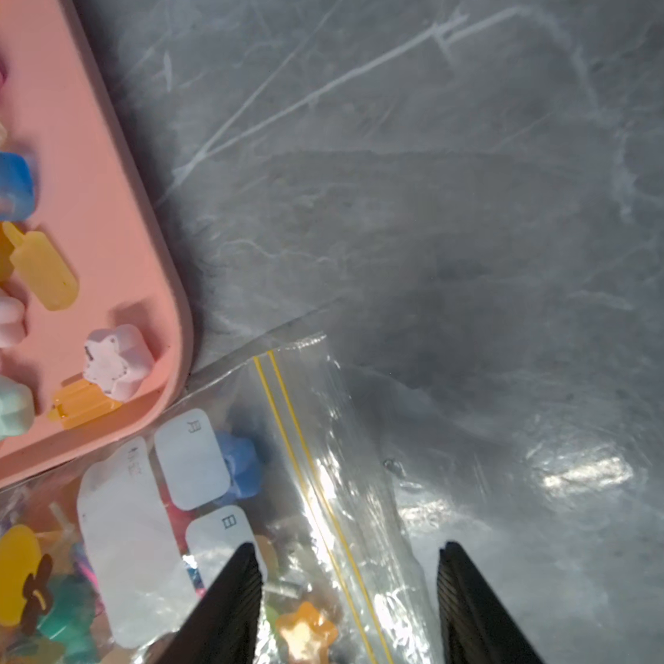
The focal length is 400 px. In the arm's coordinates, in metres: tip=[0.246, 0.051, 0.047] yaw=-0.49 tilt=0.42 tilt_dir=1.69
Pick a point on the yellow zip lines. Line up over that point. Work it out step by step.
Yellow zip lines: pixel (313, 485)
Spot straight below the gripper: (380, 487)
Error right in the picture ≈ -0.023 m
Error up in the picture ≈ -0.002 m
Picture right, in the arm's axes = (cos(yaw), sin(yaw)) = (cos(-0.49), sin(-0.49)) = (0.882, -0.471)
Picture up, in the arm's axes = (-sin(yaw), cos(yaw)) = (0.471, 0.882)
Move = error right * picture right + error up * picture up = -0.023 * (0.882, -0.471) + (-0.002) * (0.471, 0.882) = (-0.021, 0.009) m
Goal = tip + move = (0.246, 0.051) + (-0.021, 0.009) = (0.225, 0.060) m
Distance to move = sqrt((-0.021)^2 + 0.009^2) = 0.023 m
Lined up before moving (within 0.02 m)? 0.023 >= 0.02, so no
